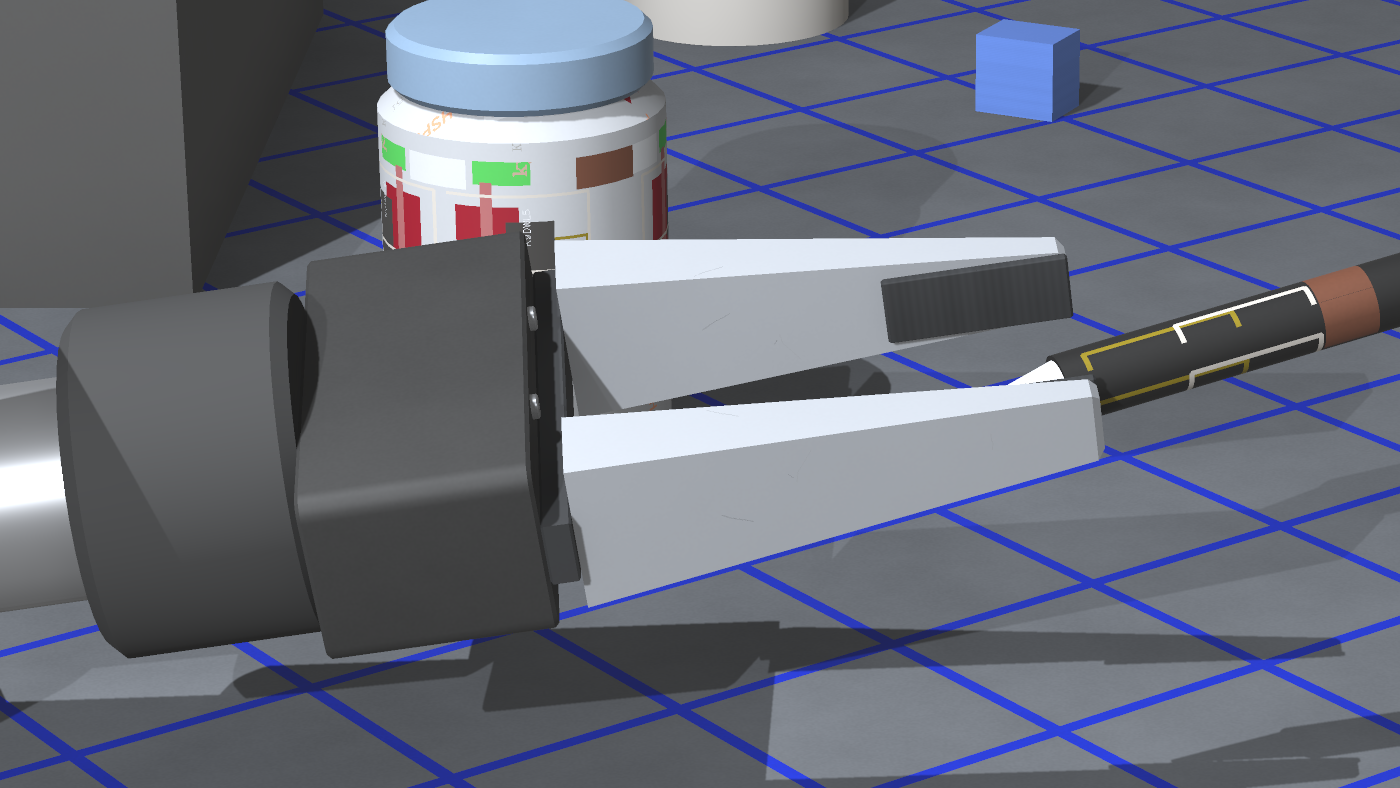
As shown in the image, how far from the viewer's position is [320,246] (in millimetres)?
1242

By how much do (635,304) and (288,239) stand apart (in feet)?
1.174

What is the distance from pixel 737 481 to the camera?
85.3 centimetres

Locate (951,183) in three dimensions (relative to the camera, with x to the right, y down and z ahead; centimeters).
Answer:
(7.3, -6.2, 128.9)

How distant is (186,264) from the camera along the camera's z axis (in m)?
1.190

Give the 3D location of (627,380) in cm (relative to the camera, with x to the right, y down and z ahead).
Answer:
(-1.5, -0.3, 91.6)

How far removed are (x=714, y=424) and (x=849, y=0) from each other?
2.106 feet

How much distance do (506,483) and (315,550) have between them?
0.039 metres

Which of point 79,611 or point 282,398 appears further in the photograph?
point 79,611

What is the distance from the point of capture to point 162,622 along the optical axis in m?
0.873

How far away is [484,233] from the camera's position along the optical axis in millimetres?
1026

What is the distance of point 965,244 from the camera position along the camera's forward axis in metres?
0.910

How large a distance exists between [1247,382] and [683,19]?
358 mm

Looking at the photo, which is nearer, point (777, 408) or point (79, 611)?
point (777, 408)

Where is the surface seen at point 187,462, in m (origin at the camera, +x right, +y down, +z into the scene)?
(-0.100, 0.013, 0.858)

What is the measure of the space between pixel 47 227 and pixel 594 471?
0.380 m

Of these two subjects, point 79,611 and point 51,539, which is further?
point 79,611

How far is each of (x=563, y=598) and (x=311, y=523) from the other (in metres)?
0.164

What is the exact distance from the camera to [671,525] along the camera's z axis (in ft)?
2.805

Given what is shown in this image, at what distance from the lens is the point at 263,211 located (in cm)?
127.3

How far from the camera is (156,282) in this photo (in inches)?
46.93
